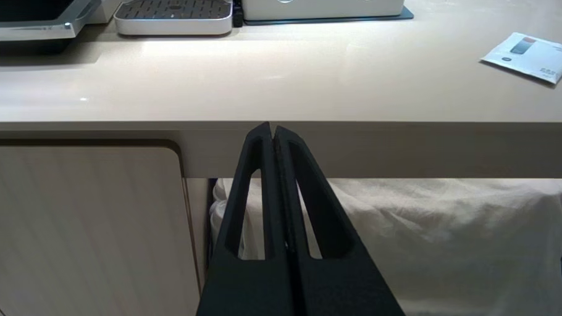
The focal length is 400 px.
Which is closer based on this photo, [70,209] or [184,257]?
[70,209]

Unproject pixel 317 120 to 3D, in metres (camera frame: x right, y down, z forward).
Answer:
(0.041, -0.044, 0.481)

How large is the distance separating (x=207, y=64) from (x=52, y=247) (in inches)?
15.06

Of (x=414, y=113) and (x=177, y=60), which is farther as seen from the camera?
(x=177, y=60)

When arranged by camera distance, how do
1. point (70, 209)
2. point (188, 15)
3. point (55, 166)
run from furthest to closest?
point (188, 15)
point (70, 209)
point (55, 166)

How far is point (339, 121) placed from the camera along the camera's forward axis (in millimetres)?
483

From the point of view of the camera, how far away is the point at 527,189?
819 mm

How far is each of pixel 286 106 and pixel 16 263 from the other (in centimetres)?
53.1

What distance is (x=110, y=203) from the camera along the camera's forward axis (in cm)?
54.2

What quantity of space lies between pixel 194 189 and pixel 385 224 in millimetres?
402

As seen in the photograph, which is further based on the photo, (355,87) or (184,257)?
(184,257)

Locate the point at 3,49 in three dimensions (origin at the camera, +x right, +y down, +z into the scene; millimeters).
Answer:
(-418, -164, 561)

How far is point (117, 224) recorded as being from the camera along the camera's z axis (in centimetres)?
57.4

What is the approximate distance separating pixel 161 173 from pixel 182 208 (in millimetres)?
73

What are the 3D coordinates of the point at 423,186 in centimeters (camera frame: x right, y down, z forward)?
(28.3, 5.7, 84.5)

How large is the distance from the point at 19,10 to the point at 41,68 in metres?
0.107

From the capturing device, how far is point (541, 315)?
868 millimetres

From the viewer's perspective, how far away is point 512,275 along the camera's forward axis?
0.849 meters

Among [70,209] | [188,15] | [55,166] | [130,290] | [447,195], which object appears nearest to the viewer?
[55,166]

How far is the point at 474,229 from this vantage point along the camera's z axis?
82.1cm

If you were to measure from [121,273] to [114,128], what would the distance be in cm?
32.0

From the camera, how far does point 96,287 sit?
69.6 centimetres

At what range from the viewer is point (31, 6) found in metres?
0.568
